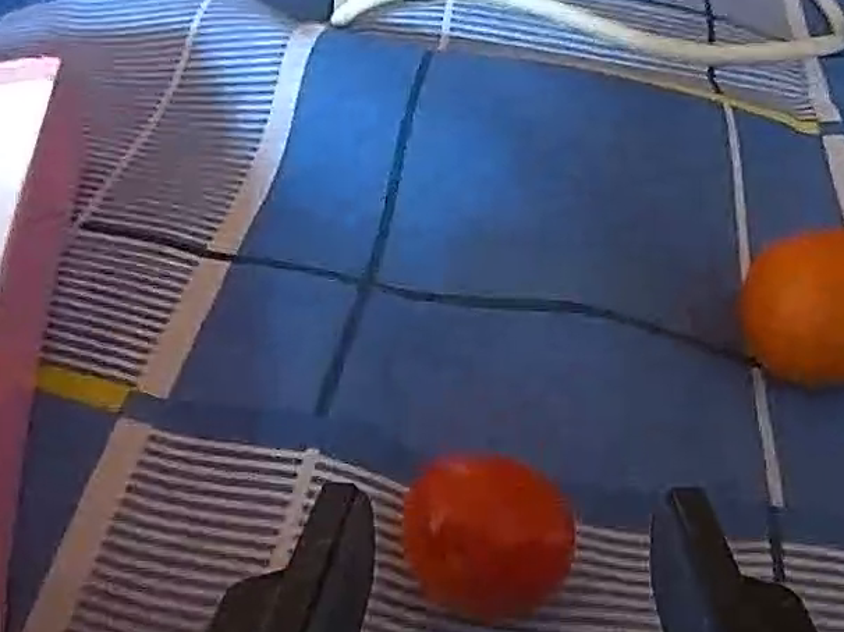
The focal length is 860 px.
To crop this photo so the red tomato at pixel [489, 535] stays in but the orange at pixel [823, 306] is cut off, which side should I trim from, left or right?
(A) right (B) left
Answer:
A
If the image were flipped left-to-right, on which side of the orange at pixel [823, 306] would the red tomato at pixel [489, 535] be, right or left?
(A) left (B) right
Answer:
B
